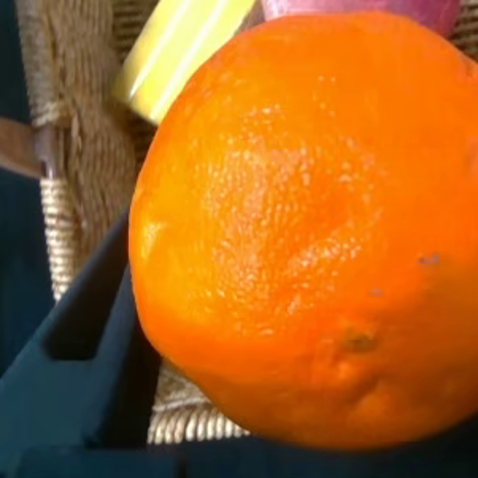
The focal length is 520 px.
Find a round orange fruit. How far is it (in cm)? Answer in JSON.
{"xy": [345, 237], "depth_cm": 6.5}
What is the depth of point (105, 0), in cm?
21.1
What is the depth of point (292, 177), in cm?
6.7
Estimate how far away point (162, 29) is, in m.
0.192
